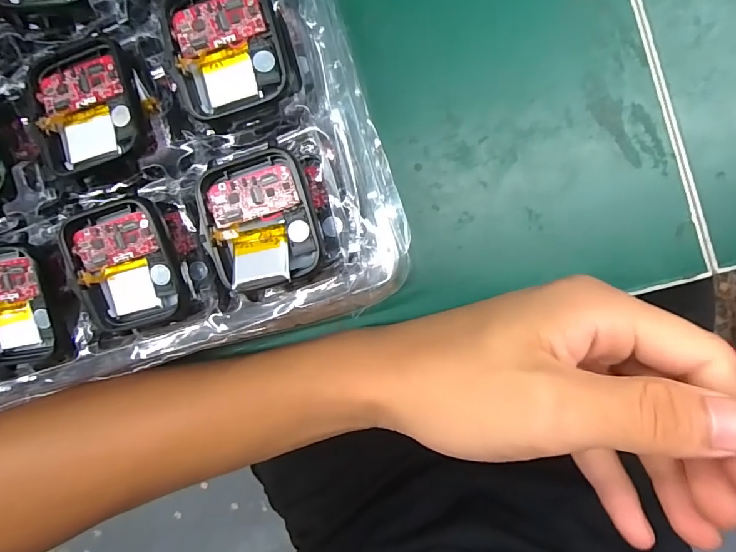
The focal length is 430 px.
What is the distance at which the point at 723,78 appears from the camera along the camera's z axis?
0.195 metres

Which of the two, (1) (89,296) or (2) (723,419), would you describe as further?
(1) (89,296)

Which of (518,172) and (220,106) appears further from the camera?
(518,172)

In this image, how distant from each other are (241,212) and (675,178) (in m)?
0.192

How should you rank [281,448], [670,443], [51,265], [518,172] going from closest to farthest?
[670,443] → [51,265] → [281,448] → [518,172]

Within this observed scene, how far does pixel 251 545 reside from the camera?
3.129 ft

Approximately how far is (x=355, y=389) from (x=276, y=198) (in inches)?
3.07

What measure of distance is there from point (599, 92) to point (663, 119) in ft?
0.100

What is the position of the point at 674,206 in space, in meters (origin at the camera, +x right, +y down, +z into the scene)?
(0.140, -0.032, 0.200)

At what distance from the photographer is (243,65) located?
0.463 ft

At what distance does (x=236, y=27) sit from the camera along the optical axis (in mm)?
138

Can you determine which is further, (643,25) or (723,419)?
(643,25)

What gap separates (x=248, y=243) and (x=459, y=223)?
110 millimetres

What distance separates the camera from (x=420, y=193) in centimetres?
21.1

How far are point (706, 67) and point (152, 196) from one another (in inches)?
9.55

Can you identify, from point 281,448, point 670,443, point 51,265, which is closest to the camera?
point 670,443

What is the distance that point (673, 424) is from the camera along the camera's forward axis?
4.98 inches

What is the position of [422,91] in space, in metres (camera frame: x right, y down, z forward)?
(0.027, -0.091, 0.209)

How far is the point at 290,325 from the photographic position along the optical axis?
0.162 metres

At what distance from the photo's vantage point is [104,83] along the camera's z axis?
14.3 centimetres

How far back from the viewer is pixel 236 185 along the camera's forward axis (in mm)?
141

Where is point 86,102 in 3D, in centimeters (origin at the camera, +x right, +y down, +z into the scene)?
(-9.8, -6.1, 14.5)

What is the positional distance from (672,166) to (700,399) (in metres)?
0.116
